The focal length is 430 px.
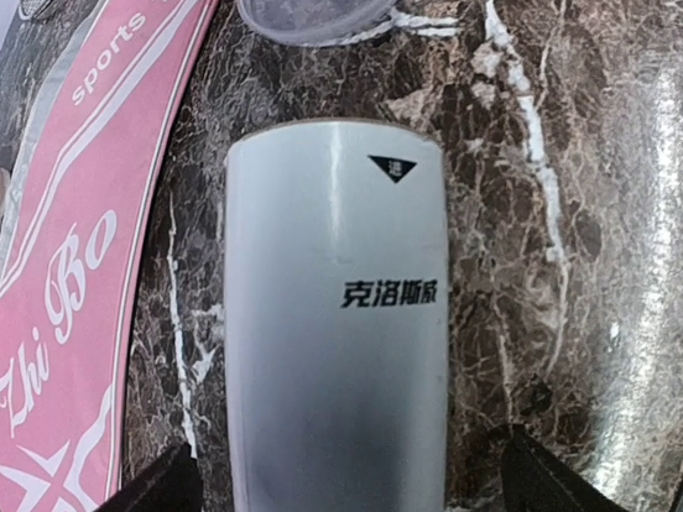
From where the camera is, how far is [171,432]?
0.20m

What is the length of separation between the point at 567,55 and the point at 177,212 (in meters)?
0.18

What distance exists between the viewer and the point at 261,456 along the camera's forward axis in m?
0.10

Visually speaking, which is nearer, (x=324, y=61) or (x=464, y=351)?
(x=464, y=351)

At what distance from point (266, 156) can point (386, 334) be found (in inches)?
1.91

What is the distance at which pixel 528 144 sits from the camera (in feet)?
0.43

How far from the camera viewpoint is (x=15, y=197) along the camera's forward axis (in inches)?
11.27

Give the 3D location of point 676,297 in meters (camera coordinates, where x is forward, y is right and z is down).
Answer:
(0.106, 0.107, 0.014)

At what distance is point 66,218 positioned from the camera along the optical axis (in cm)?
23.0

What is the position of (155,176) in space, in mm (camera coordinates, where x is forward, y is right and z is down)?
(199, -95, -40)

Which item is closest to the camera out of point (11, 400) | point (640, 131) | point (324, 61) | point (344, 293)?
point (344, 293)

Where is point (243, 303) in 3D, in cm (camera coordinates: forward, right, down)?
(9.8, -2.3, 1.1)

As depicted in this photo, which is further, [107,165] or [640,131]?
[107,165]

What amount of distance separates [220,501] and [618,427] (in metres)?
0.18

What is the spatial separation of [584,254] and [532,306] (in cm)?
2.4

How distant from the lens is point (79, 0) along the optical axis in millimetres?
288

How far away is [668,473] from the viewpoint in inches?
3.96

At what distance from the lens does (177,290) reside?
19.5 centimetres

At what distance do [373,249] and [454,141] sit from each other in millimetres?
70

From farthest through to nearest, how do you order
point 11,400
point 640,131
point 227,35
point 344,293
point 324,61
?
point 11,400, point 227,35, point 324,61, point 640,131, point 344,293

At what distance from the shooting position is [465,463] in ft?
0.44

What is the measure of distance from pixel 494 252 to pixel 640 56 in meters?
0.09

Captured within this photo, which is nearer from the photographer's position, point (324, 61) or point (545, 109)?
point (545, 109)
